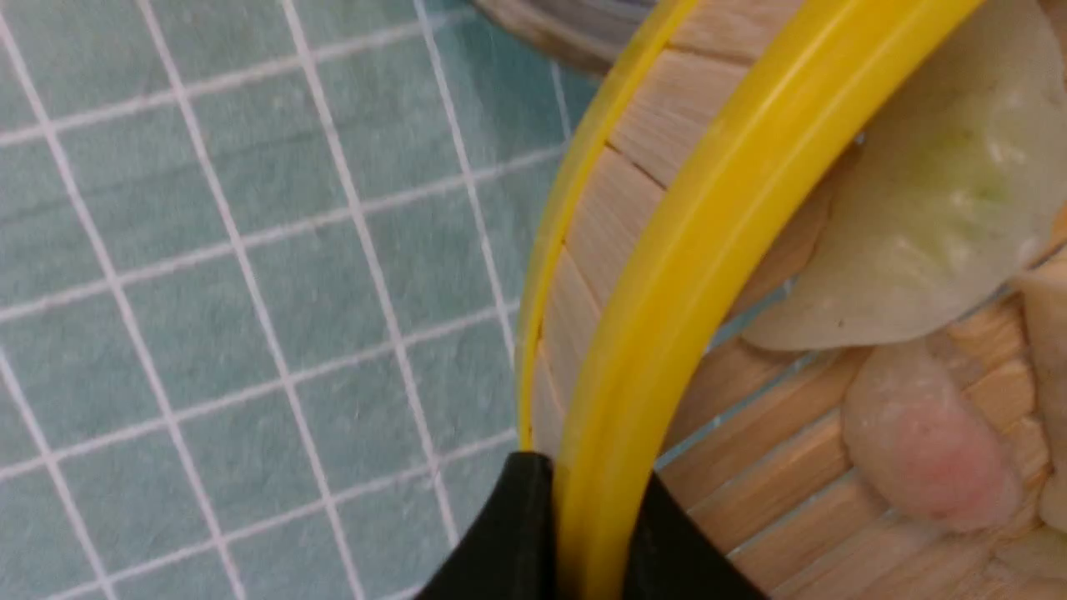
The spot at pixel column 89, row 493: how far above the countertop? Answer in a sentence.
The spot at pixel column 89, row 493 is 0.0 centimeters above the countertop.
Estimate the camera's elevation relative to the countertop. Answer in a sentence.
The lens's height over the countertop is 26.5 centimeters.
